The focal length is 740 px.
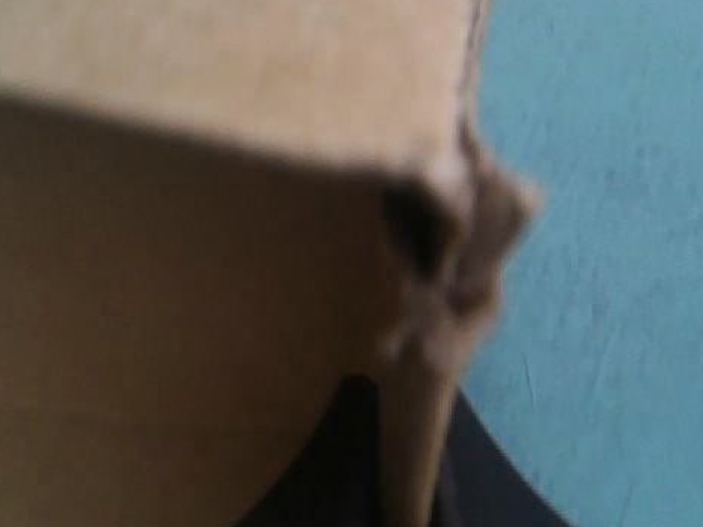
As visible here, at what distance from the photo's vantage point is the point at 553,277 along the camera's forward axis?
9.81 inches

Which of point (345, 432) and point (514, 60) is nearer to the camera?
point (345, 432)

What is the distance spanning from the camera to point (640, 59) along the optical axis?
26.3 cm

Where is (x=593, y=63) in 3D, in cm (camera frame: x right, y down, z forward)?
(8.7, -7.2, 26.2)

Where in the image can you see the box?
(133, 360)

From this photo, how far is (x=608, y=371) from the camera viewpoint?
244mm

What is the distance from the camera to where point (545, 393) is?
242 mm

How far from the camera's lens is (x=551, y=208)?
0.253 m

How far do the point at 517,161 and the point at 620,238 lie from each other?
0.044 meters

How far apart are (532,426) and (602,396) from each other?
0.026 m

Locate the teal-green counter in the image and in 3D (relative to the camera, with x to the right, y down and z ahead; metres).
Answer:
(658, 208), at (0.106, -0.019, 0.254)

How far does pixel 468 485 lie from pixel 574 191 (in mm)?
187

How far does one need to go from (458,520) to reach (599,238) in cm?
19.1

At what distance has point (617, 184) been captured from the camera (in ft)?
0.837

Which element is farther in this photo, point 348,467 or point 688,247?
point 688,247

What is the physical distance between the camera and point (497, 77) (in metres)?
0.261

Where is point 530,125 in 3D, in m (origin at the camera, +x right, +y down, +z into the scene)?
(0.063, -0.049, 0.258)

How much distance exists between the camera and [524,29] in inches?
10.40
